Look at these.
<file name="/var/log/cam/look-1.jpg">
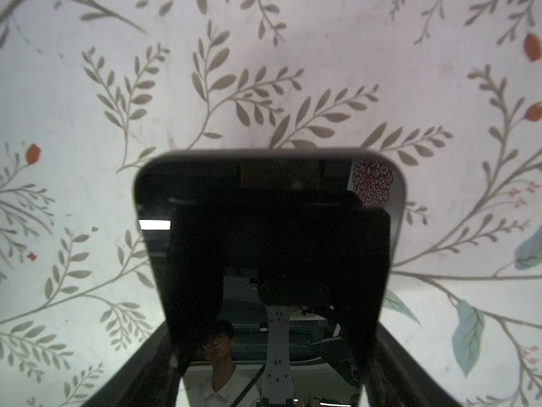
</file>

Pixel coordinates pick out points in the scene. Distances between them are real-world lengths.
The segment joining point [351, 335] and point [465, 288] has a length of 6.8 centimeters.
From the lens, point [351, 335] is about 8.4 centimeters away.
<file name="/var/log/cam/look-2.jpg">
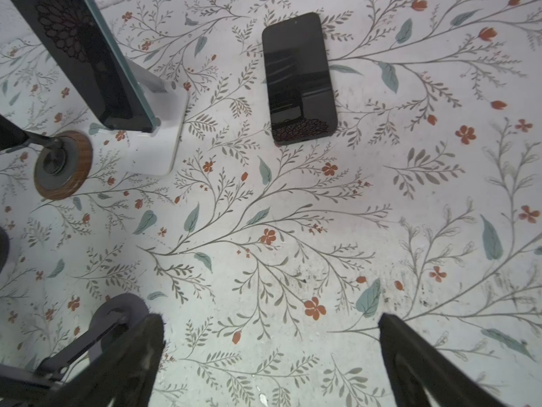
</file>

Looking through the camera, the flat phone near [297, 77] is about 25.4 centimeters away.
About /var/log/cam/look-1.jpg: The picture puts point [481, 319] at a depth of 11.1 centimeters.
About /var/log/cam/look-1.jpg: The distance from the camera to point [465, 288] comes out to 10.8 centimeters.
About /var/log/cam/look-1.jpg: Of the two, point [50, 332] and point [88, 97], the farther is point [50, 332].
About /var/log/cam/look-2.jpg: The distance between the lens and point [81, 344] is 20.5 centimeters.
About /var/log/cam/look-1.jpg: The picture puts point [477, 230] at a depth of 10.2 centimeters.
